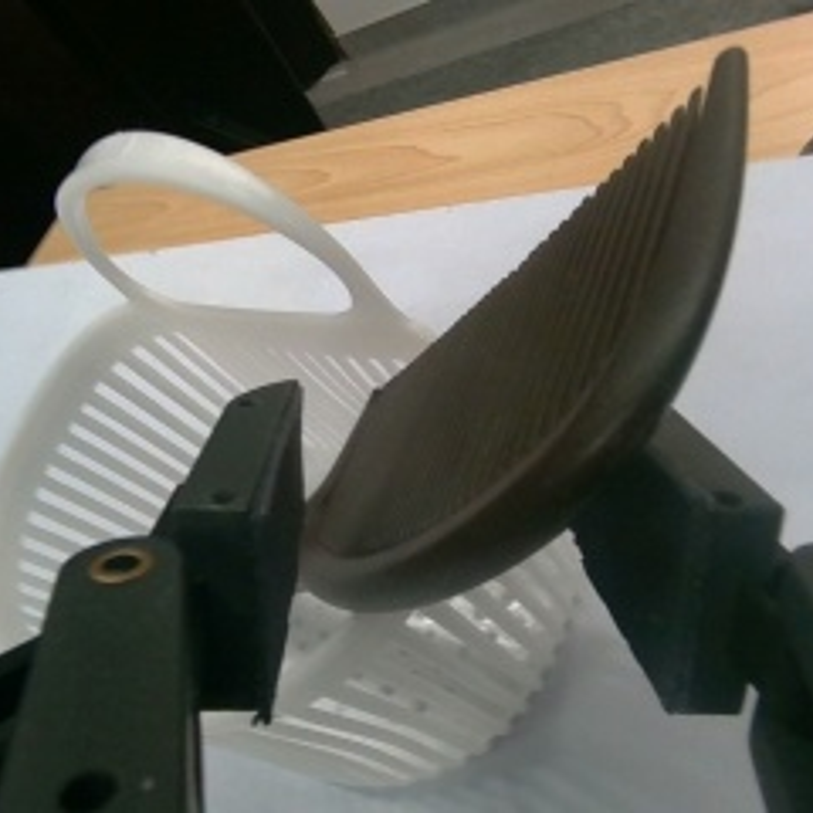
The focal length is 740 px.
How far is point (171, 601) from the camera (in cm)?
6.4
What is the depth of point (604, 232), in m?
0.07
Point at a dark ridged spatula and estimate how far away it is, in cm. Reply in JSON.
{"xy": [536, 370], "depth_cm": 6.5}
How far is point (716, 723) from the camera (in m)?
0.16
